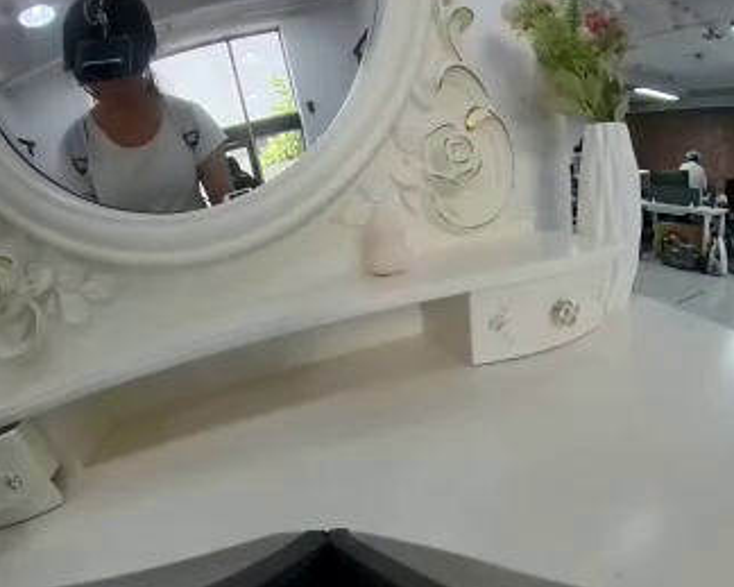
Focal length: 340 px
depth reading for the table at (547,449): 193 mm
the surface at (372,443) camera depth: 223 mm
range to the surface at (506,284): 269 mm
